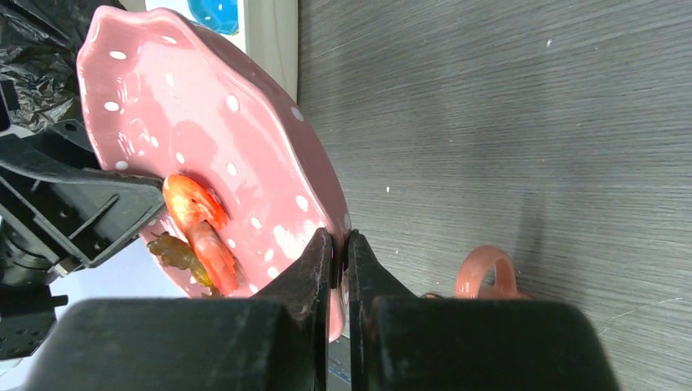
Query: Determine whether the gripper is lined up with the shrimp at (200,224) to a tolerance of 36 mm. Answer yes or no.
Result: No
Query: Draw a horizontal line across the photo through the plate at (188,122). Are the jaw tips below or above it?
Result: Below
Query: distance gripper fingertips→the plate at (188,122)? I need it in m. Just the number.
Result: 0.095
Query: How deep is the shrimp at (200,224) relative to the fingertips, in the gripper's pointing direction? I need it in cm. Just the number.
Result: 3.0
